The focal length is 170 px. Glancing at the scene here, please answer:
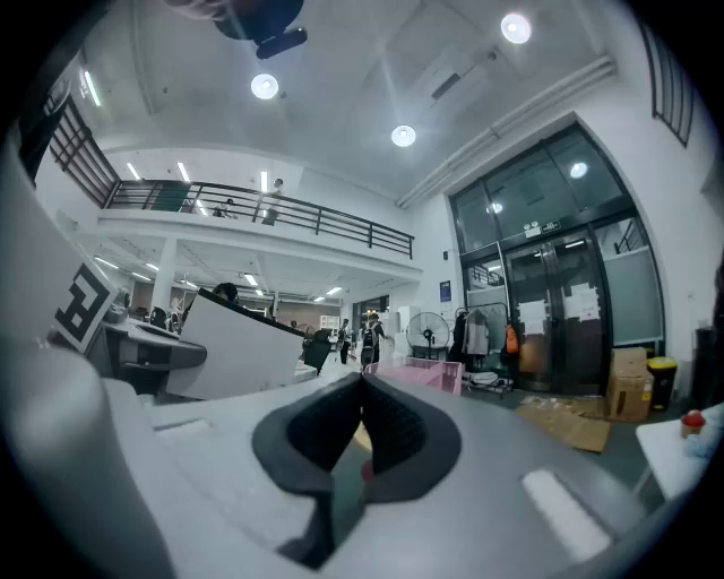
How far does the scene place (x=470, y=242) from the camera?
11.191ft

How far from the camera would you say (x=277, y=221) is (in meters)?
3.032

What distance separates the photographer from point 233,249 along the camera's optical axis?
8.447 ft

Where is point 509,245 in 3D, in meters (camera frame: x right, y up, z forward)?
(2.652, 0.779, 2.508)

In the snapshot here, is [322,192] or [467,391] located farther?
[322,192]

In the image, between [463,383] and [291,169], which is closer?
[463,383]

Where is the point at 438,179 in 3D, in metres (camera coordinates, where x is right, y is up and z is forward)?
(1.791, 2.654, 3.523)

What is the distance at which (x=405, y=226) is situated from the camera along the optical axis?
15.020ft

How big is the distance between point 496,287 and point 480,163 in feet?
8.764

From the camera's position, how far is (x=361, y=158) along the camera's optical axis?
3434mm

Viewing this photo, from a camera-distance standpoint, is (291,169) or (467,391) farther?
(291,169)

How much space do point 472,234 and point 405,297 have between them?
231.2 cm

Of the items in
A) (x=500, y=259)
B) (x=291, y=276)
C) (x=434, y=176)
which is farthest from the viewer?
(x=291, y=276)

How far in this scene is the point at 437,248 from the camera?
149.19 inches

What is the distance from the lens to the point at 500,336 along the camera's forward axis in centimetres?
247.0

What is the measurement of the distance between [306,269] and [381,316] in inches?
92.96

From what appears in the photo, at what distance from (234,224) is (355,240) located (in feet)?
7.814

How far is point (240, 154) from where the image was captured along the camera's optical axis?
3126 mm

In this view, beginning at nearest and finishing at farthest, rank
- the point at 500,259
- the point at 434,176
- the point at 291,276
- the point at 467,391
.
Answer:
the point at 467,391
the point at 500,259
the point at 434,176
the point at 291,276

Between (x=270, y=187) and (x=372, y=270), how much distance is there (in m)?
4.197

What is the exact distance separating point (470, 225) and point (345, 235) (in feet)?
9.380

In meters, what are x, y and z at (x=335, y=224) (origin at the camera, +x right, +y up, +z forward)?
(-0.636, 1.407, 3.573)

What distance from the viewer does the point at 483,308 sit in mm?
2806
